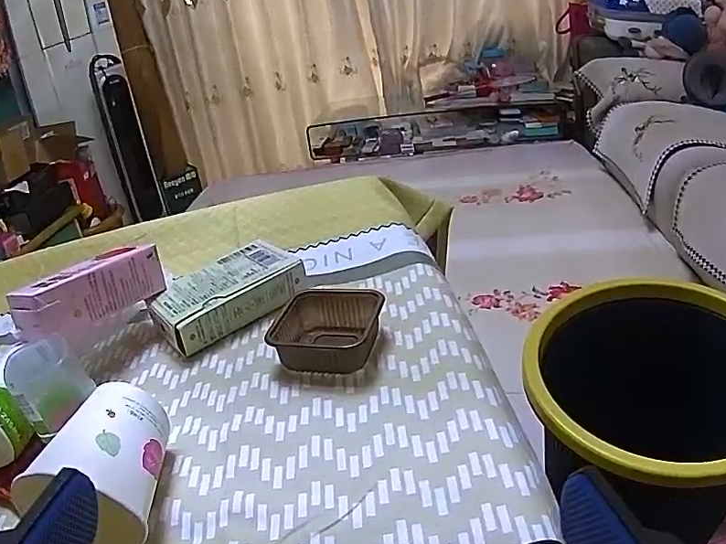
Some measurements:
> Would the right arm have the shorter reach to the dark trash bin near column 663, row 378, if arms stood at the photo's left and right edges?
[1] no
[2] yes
[2] yes
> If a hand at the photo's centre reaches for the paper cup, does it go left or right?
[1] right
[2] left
[2] left
